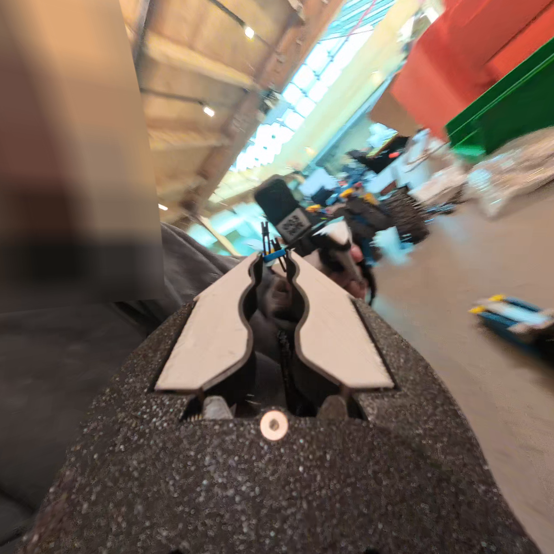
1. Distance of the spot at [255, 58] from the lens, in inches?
~158.5 inches
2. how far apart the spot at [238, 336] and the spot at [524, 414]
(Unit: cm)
~17.6 centimetres
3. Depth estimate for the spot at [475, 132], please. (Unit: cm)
~48.7 centimetres
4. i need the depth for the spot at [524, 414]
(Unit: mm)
~135 millimetres
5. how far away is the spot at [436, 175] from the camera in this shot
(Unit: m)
~0.521 metres
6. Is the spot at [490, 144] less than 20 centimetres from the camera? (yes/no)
no
